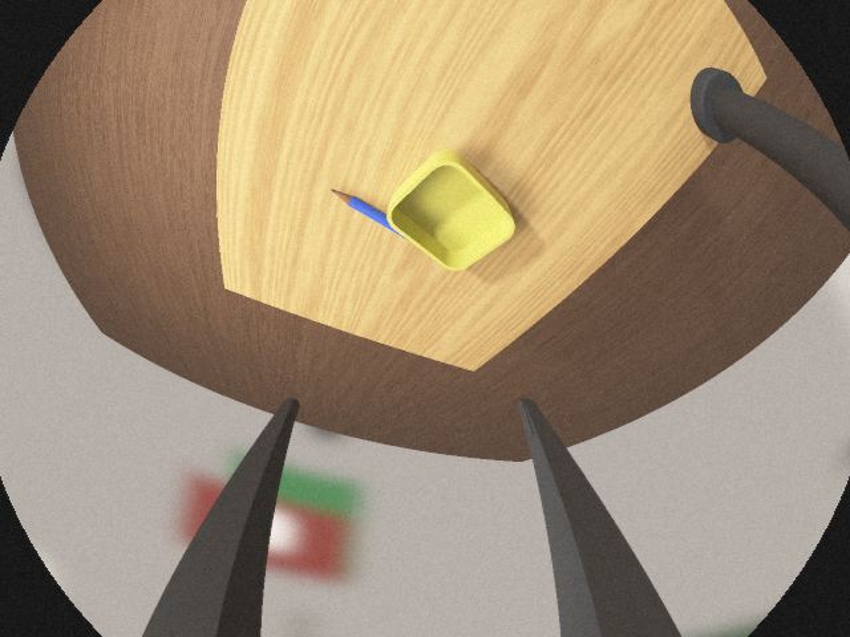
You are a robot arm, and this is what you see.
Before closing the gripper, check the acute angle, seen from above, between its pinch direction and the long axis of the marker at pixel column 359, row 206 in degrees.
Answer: 35°
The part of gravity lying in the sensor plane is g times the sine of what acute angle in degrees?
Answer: 51°
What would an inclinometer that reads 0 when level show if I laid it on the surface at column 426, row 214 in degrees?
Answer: 0°
